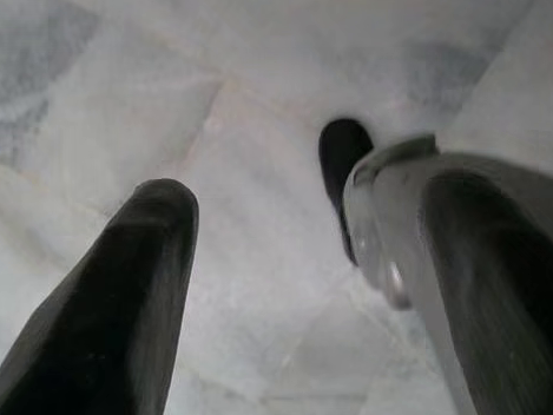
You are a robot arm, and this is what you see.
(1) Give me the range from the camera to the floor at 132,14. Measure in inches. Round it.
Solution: 23
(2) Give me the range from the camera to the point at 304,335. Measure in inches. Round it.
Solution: 26
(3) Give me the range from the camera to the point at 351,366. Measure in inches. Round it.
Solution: 26
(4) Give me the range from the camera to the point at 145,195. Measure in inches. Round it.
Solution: 4
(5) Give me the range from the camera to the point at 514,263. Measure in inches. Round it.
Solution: 3
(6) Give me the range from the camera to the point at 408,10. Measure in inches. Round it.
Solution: 22
